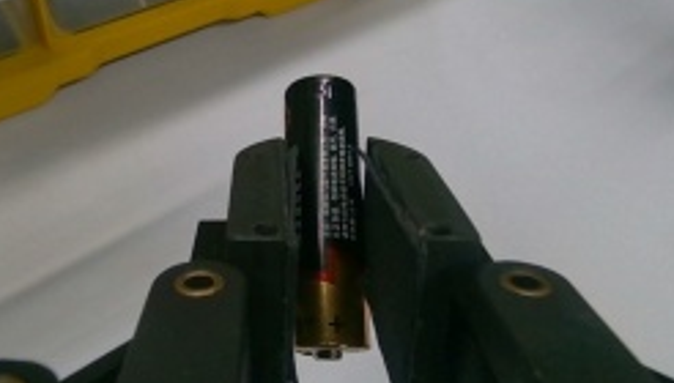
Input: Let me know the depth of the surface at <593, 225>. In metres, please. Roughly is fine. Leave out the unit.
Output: 0.31
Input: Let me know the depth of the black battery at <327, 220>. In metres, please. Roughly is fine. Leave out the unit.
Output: 0.10
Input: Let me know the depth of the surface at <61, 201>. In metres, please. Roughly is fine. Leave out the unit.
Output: 0.25
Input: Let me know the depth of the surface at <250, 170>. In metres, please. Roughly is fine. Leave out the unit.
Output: 0.09
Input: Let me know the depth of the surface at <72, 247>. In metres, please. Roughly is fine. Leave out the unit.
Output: 0.24
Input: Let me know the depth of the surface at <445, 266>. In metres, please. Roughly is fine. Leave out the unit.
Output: 0.08
